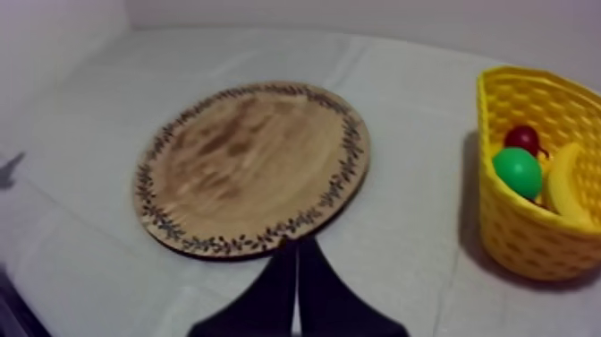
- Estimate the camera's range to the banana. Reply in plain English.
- Relative to the camera, the banana sits at a depth of 29.6 cm.
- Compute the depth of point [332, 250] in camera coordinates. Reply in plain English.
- From where the picture was taken, point [332, 250] is about 32.0 cm away.
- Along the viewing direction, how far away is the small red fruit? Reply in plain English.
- From the viewpoint of this photo, the small red fruit is 34.2 cm away.
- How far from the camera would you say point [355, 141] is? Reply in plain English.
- The camera sees point [355, 141] at a depth of 40.5 cm.
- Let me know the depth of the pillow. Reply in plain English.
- I don't see a pillow.
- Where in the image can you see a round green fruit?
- [517, 172]
